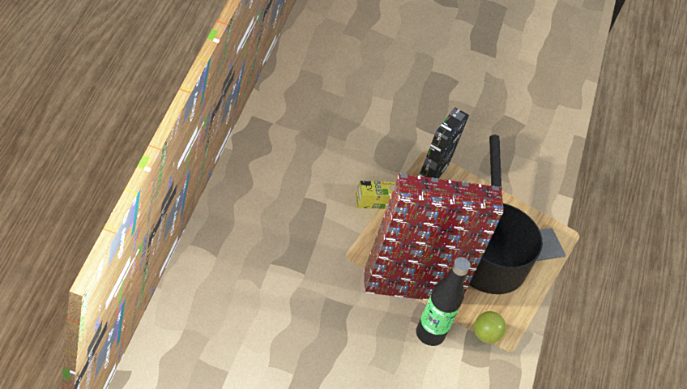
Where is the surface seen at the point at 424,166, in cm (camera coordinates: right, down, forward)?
(17.4, -6.0, 278.9)

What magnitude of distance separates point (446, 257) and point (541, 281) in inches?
11.82

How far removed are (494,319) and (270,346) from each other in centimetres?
44.3

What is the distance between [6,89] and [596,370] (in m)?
1.975

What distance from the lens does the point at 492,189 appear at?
2.440 metres

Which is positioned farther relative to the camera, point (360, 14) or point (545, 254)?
point (360, 14)

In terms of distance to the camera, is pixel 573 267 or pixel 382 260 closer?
pixel 382 260

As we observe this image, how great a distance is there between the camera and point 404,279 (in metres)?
2.572

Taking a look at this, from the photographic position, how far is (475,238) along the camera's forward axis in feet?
8.119

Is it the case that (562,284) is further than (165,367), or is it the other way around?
(562,284)

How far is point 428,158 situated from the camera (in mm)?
2768

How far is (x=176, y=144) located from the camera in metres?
2.161

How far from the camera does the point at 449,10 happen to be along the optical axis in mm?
3218

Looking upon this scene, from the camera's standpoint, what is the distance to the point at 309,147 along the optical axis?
2.828m

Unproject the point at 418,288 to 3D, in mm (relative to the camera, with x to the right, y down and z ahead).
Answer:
(149, 186, 2595)

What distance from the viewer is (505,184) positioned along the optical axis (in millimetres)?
2879

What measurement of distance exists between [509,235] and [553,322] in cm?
118.1

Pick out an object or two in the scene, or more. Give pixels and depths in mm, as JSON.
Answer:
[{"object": "box", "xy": [430, 234], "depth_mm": 2465}]
